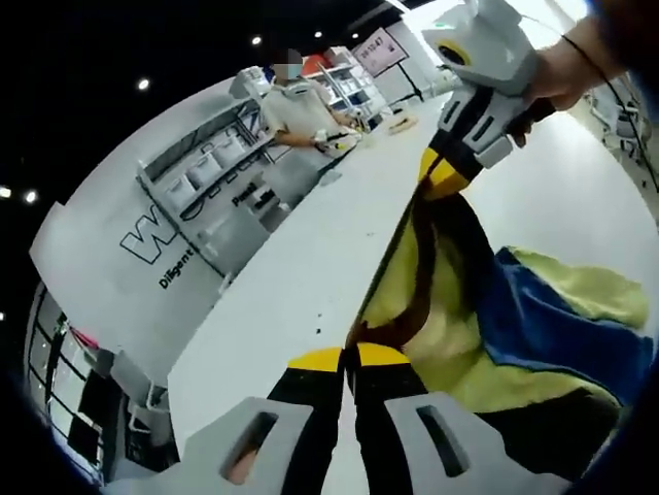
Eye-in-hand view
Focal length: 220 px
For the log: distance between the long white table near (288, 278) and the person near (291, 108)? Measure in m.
Roughly 1.141 m in a straight line.
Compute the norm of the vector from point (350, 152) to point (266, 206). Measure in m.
Around 1.076 m.
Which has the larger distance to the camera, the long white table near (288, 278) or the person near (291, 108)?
I think the person.
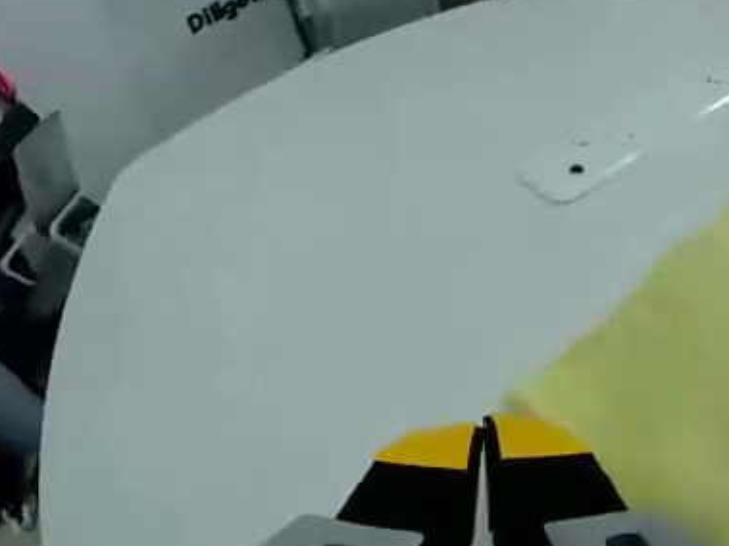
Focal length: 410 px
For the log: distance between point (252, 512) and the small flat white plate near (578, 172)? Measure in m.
Roughly 0.277 m in a straight line.
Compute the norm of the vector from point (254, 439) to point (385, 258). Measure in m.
Around 0.128 m.
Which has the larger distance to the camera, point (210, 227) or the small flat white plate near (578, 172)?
I think point (210, 227).
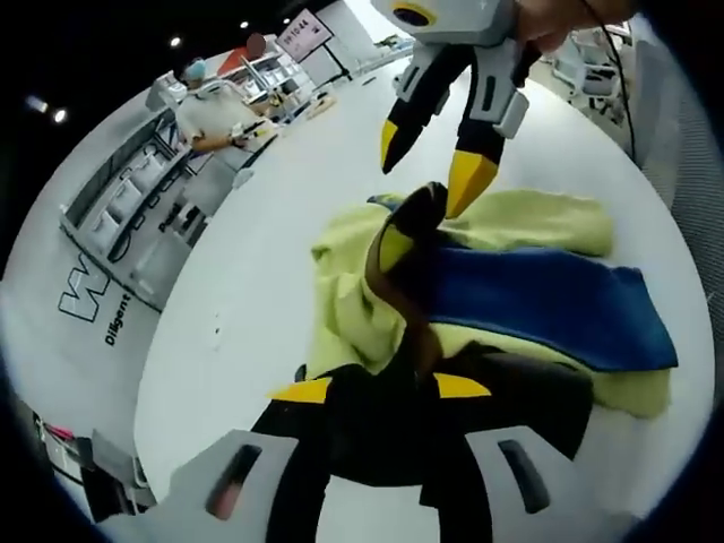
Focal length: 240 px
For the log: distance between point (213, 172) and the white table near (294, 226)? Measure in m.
Roughly 2.120 m in a straight line.
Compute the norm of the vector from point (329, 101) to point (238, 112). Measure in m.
Around 0.563 m.
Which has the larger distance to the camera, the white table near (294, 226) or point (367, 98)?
I think point (367, 98).
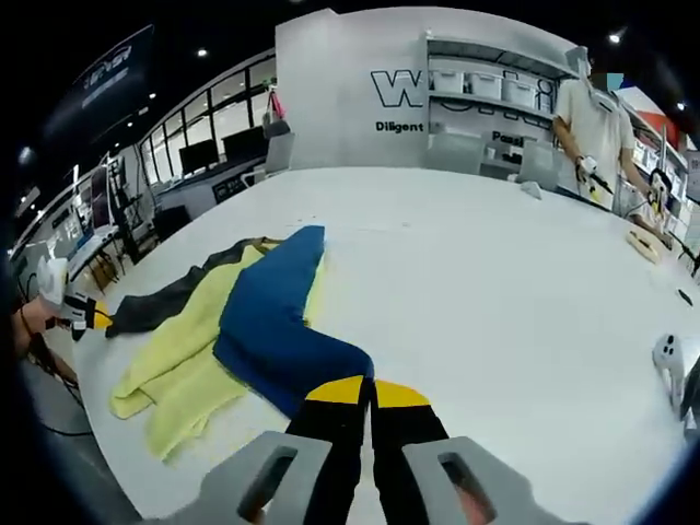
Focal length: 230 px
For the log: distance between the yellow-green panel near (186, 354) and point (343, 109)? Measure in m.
Roughly 2.717 m in a straight line.
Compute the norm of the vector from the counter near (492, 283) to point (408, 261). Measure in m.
Around 0.128 m.
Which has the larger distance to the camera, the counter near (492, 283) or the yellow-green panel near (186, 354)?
I think the counter.
